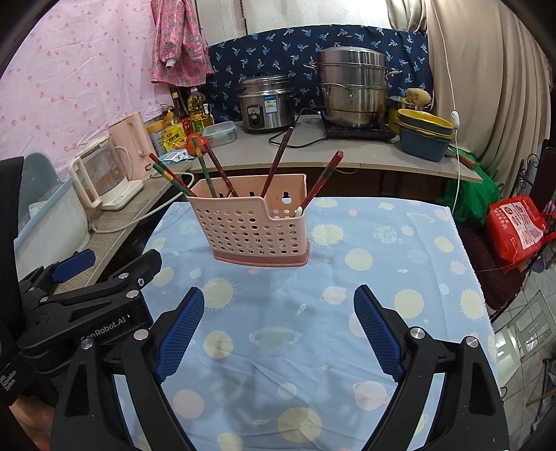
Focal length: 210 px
distance from camera to the point at (299, 358) (centimeters):
25.3
distance from camera to the point at (316, 136) (centimeters):
79.6
distance from camera to the point at (285, 89) (centimeters):
77.3
distance from camera to the point at (105, 161) (centimeters):
46.0
distance from camera to the point at (175, 322) (centimeters):
7.6
distance from camera to the point at (361, 194) (centimeters):
79.0
viewer distance to the point at (332, 282) (centimeters):
33.7
the point at (316, 136) / the point at (299, 358) distance (centimeters):
78.8
